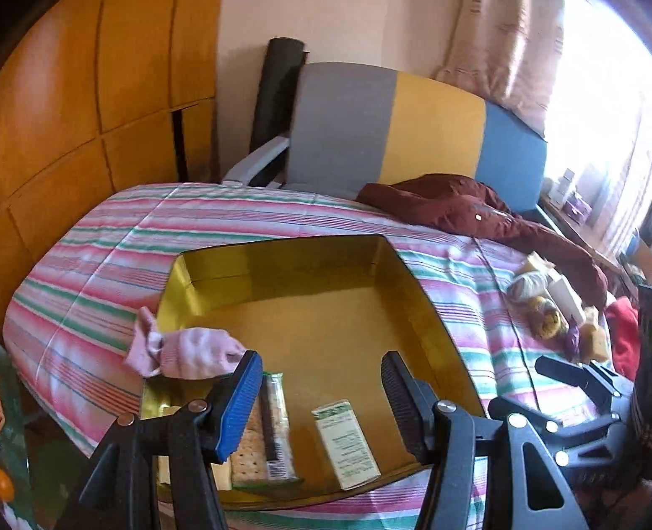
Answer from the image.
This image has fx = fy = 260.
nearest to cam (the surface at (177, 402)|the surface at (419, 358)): the surface at (177, 402)
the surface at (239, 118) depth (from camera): 116.6 cm
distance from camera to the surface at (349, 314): 30.5 cm
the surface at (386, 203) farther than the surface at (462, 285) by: 12.5 cm
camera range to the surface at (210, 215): 44.7 cm
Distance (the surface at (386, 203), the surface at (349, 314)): 27.2 cm
